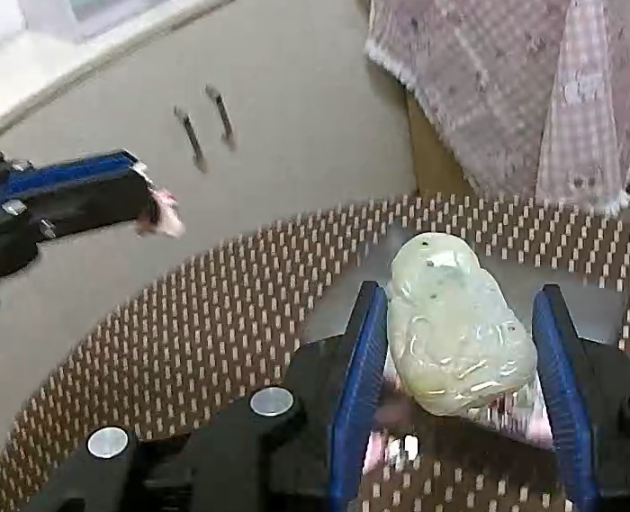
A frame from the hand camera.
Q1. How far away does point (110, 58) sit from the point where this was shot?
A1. The distance between the lens and point (110, 58) is 74.6 cm.

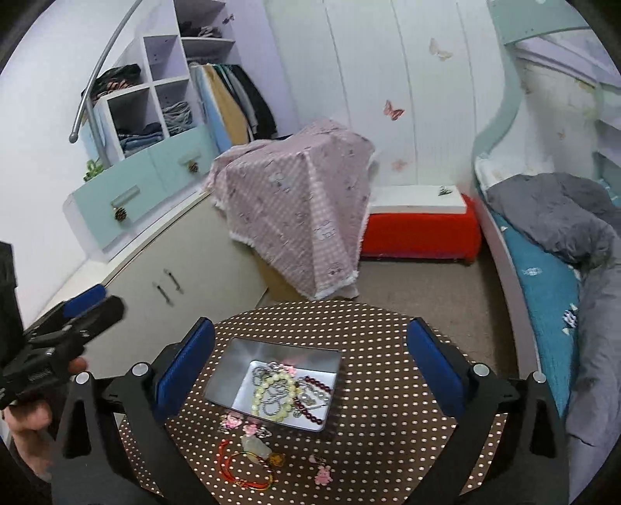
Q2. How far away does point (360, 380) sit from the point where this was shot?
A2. The distance between the lens and point (360, 380) is 26.5 cm.

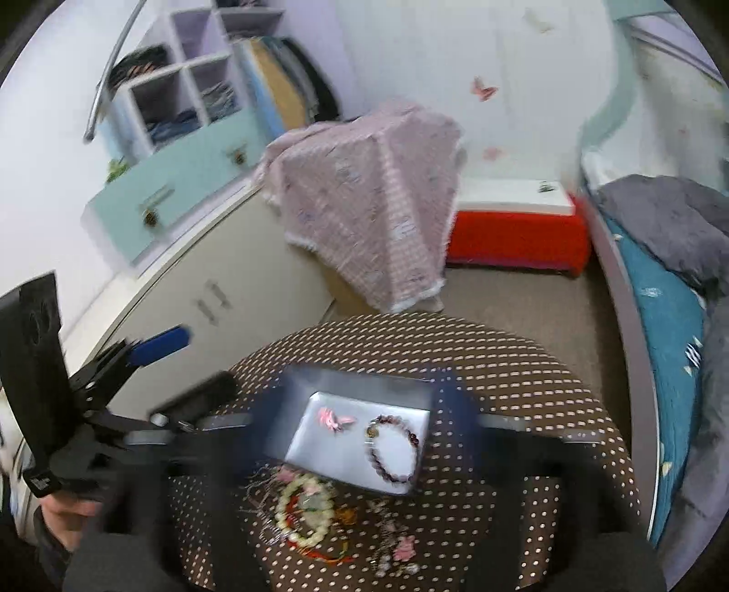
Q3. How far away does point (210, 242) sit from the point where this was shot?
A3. The distance between the lens and point (210, 242) is 76.1 cm.

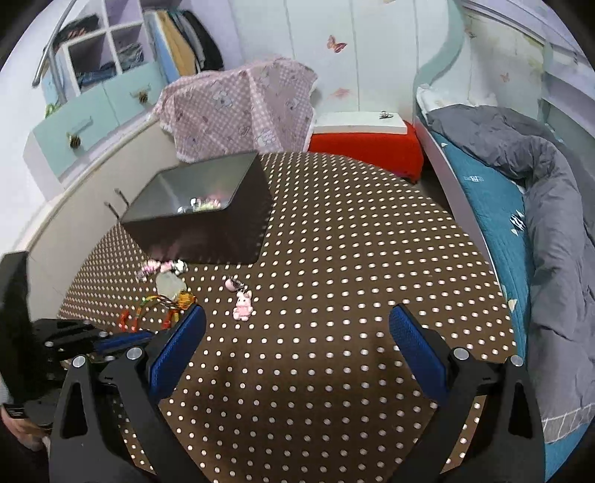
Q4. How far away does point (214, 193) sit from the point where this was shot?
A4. The distance between the lens and point (214, 193) is 26.6 cm.

